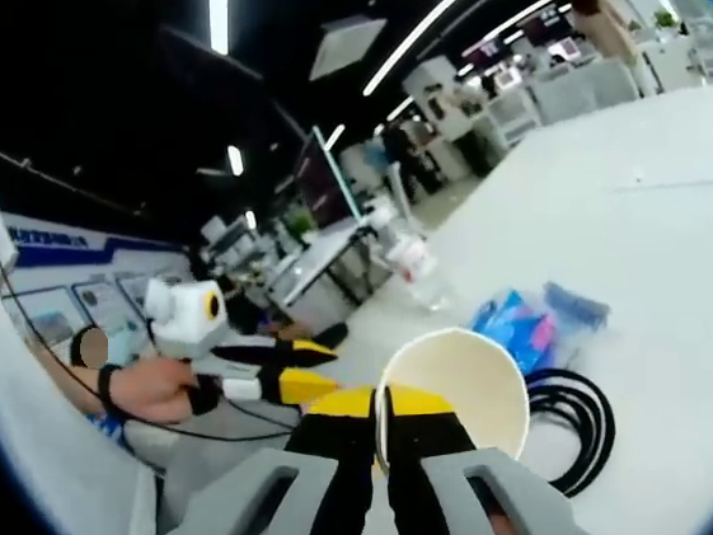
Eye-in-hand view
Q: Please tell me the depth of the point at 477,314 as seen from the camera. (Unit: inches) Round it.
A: ~12 inches.
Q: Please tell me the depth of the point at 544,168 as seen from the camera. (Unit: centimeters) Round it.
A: ~52 centimeters.
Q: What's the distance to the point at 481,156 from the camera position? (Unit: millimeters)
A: ~3122 millimeters.
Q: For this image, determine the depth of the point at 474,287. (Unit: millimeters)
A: ~380 millimeters.
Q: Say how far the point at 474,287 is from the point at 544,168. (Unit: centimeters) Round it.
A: ~42 centimeters.
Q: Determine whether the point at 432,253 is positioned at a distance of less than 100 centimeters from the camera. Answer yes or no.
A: Yes.
